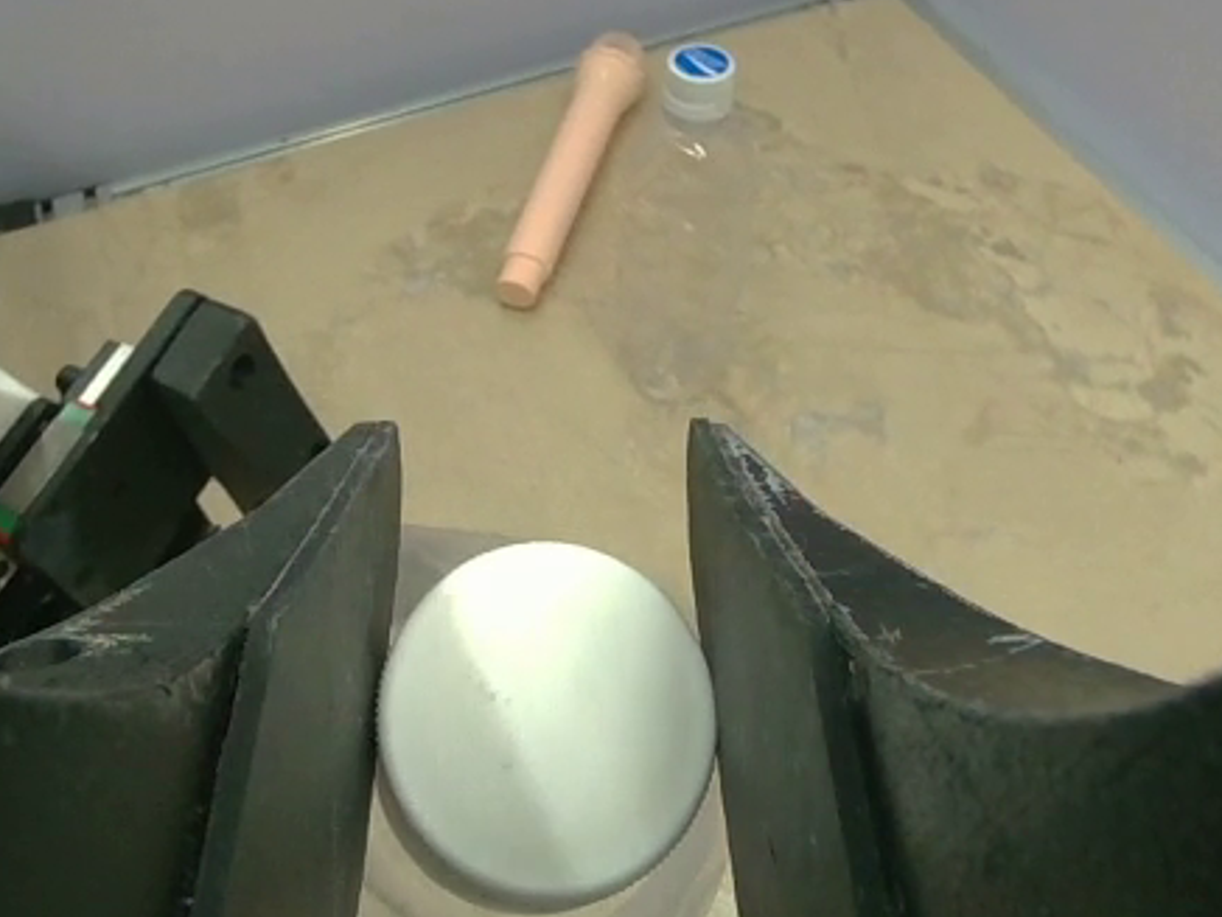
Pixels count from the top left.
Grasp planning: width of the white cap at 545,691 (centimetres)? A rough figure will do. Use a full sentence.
The estimated width of the white cap at 545,691 is 4 cm.
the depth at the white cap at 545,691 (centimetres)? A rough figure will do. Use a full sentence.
The camera's distance to the white cap at 545,691 comes out to 12 cm.
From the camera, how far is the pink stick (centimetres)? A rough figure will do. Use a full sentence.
The distance between the lens and the pink stick is 74 cm.
